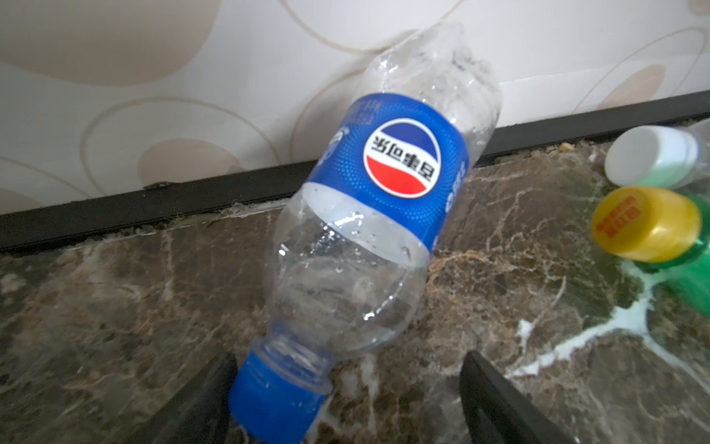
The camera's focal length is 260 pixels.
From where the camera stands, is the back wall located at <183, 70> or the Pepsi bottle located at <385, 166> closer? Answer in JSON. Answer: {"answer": "Pepsi bottle"}
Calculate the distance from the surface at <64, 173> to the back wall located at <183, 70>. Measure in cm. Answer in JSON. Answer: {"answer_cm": 9.1}
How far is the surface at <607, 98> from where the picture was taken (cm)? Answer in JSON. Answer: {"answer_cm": 20.9}
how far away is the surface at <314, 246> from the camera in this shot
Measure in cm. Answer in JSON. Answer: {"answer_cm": 8.1}
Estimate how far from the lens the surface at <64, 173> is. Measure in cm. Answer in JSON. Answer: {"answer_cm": 13.2}
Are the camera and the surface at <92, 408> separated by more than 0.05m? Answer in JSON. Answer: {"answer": true}
